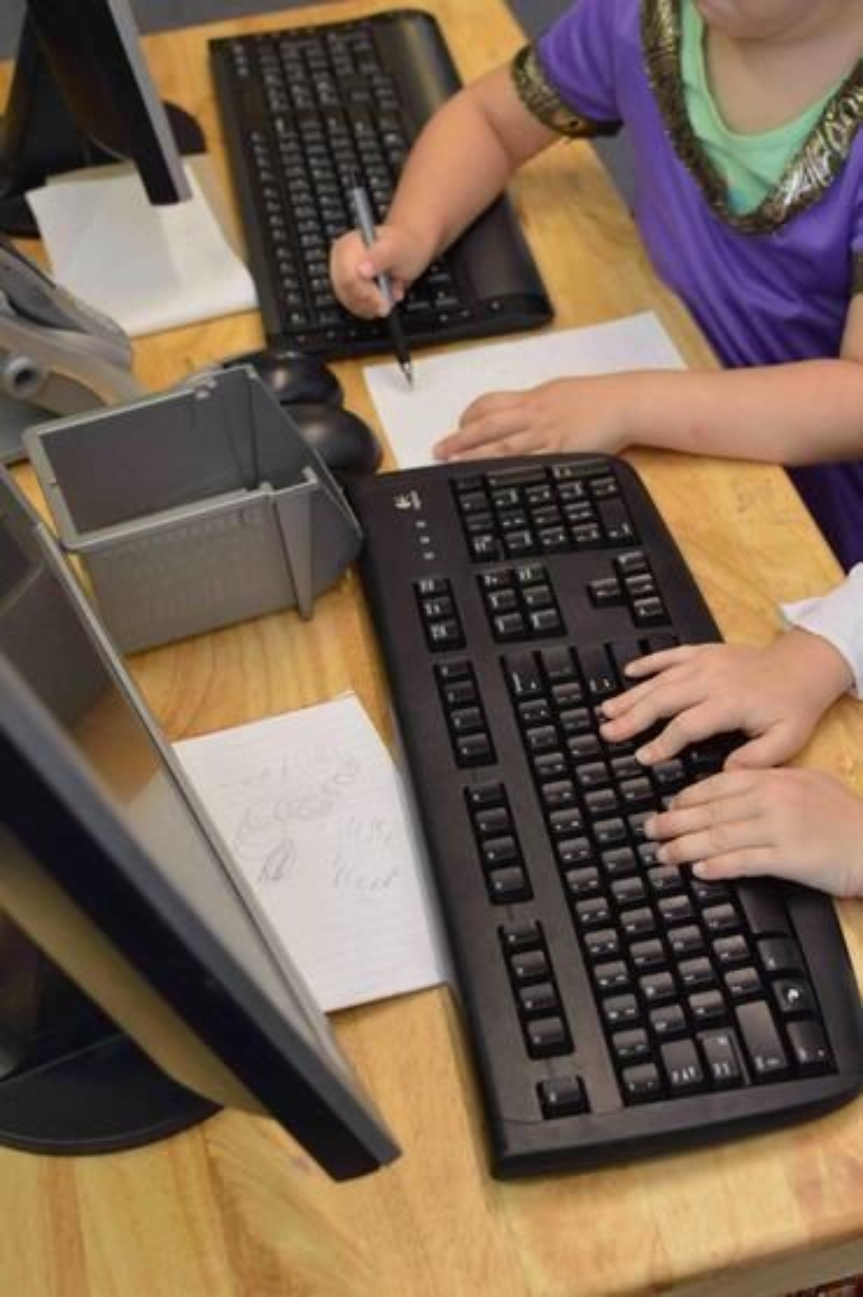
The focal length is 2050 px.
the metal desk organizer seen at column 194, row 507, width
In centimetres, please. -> 16.0
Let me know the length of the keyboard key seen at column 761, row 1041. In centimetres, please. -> 3.3
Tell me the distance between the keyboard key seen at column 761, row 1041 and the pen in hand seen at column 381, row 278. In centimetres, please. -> 50.2
